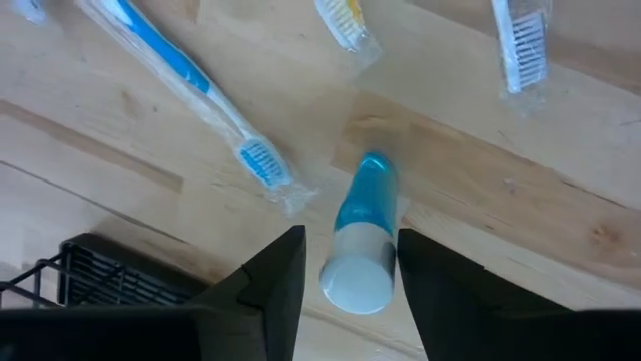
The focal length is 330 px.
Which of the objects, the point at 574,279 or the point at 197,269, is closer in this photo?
the point at 574,279

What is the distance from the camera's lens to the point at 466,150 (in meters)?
0.16

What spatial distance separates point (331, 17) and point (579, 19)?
0.357 feet

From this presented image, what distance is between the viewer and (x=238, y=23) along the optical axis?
0.543ft

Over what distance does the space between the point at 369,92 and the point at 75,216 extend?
0.705 feet

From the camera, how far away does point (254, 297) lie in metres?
0.06

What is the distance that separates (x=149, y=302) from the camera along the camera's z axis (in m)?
0.22

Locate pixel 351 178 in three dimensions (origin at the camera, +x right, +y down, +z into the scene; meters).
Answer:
(0.015, -0.002, 0.181)

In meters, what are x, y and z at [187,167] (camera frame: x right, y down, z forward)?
(-0.082, -0.009, 0.195)

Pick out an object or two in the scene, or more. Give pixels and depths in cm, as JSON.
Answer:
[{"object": "small blue bottle", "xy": [361, 235], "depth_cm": 9.7}]

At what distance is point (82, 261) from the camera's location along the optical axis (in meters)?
0.22

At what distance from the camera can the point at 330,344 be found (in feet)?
0.71

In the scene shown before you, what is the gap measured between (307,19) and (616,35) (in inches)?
5.36

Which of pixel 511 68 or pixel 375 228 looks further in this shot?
pixel 511 68

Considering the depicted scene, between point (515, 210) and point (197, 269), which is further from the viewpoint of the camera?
point (197, 269)

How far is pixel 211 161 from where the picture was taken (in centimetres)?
19.1

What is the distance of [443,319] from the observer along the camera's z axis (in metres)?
0.07

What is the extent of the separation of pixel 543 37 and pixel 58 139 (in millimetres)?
278
